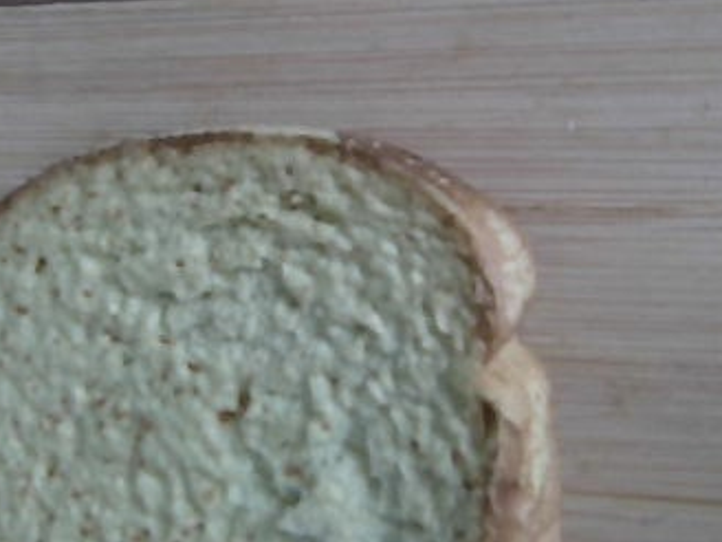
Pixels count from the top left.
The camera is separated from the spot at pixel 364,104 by 17.8 cm.
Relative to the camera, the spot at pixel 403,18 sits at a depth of 17.5 cm.
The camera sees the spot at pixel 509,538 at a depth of 14.2 cm.
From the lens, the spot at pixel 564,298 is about 17.4 cm away.
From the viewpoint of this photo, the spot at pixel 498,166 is 17.4 cm away.
